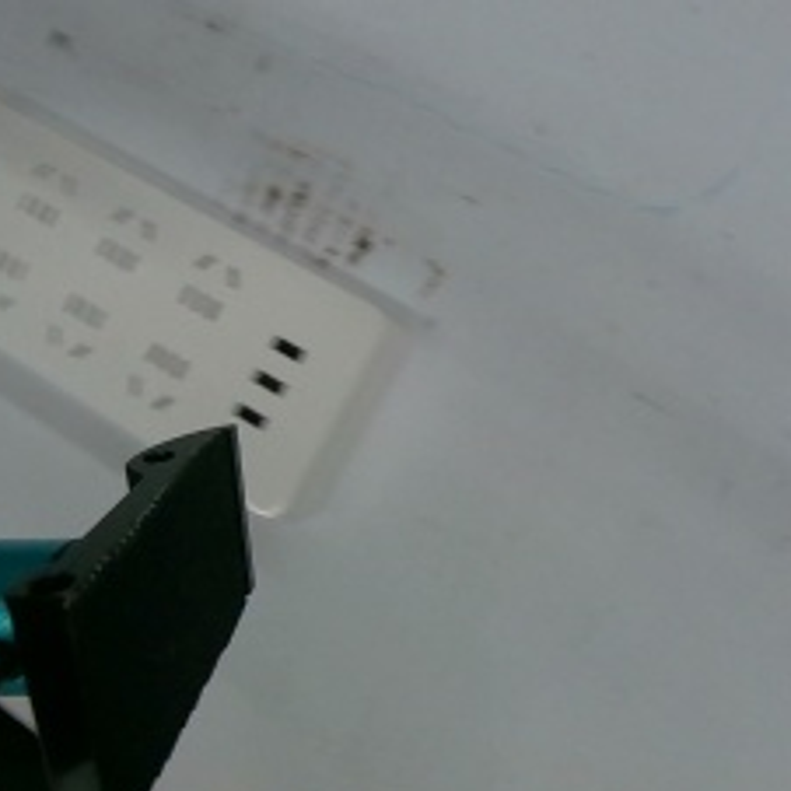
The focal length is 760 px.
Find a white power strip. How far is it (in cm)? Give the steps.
Position in the image: (85, 267)
Endpoints: (78, 400), (198, 202)
Size in pixels = √((198 - 78)² + (400 - 202)²) = 232 px
True size ≈ 8.6 cm
Distance from the camera = focal length × true size / size in pixels = 760 × 8.6 / 232 = 28.2 cm
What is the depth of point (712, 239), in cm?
27.8
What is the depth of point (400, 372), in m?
0.296
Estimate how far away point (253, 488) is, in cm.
27.4
